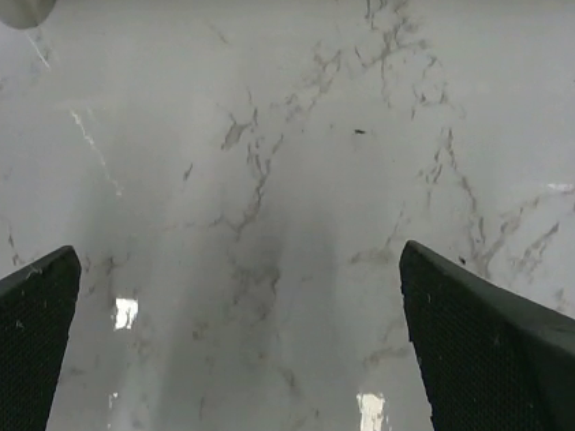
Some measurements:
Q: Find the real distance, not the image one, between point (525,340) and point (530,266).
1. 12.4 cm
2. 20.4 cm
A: 1. 12.4 cm
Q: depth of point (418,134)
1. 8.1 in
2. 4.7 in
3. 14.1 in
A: 1. 8.1 in
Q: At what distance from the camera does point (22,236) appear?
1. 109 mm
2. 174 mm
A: 2. 174 mm
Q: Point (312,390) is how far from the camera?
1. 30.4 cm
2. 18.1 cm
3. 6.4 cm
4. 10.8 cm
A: 2. 18.1 cm
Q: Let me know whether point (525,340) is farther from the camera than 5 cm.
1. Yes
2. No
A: 1. Yes
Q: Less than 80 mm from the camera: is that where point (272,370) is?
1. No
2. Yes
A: 1. No
